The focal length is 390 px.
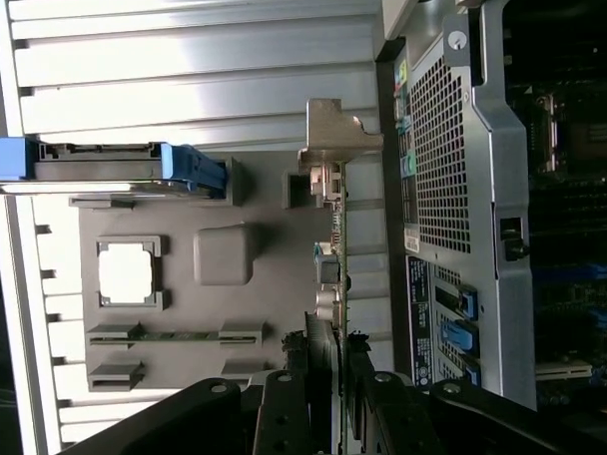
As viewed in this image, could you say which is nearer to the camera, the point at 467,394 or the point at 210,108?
the point at 467,394

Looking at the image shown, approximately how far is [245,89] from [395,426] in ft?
1.031

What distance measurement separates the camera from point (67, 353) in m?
0.351

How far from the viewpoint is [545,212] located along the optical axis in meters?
0.324

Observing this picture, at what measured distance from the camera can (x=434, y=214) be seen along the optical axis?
25.7cm

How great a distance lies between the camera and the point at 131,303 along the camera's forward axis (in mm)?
329

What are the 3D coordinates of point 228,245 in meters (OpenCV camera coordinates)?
(-0.038, 0.009, 0.200)

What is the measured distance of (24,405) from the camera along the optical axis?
351 mm

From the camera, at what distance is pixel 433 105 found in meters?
0.242

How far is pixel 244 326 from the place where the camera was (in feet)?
1.089

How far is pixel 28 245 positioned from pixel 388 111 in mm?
334

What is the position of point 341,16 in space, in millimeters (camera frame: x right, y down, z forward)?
(33, -180, 337)

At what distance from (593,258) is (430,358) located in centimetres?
16.1

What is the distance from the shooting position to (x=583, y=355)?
332mm

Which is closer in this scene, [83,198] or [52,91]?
[83,198]

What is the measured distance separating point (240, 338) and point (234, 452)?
227 millimetres

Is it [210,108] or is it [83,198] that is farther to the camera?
[210,108]
